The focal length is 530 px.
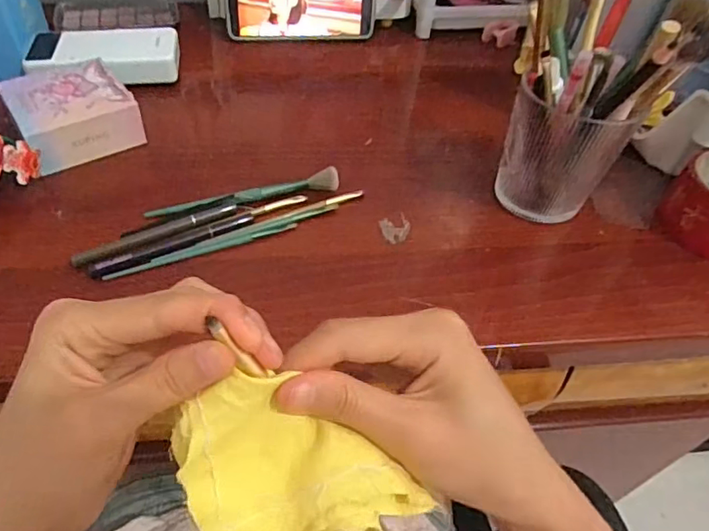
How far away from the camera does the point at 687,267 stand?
1.395ft

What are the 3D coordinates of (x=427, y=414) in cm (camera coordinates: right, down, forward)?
(2.7, 5.6, 19.9)

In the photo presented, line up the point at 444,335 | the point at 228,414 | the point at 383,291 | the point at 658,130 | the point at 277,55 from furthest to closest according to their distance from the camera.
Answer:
the point at 277,55 → the point at 658,130 → the point at 383,291 → the point at 444,335 → the point at 228,414

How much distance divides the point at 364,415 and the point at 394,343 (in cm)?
2.9

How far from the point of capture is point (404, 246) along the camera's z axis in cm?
41.1

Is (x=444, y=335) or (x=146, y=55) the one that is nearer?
(x=444, y=335)

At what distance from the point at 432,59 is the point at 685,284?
39.5cm

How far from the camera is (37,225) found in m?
0.419

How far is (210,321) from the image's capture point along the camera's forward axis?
0.582ft

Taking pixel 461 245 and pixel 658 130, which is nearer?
pixel 461 245

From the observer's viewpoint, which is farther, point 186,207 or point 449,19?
point 449,19

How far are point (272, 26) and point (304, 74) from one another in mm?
70

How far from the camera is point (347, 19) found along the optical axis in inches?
24.21

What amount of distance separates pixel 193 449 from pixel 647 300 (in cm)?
35.6

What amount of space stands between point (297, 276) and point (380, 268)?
6.3 centimetres

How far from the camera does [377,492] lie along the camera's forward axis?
0.605ft

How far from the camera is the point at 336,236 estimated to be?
0.411m

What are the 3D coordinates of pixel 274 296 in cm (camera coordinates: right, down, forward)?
(-5.7, 2.2, 36.5)

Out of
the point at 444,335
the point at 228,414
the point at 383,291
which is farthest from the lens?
the point at 383,291

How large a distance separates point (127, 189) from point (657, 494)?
1.162m

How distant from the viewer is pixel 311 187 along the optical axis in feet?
1.434

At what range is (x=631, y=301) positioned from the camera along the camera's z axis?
1.331ft

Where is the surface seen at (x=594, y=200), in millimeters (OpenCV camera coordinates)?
(196, -52, 457)
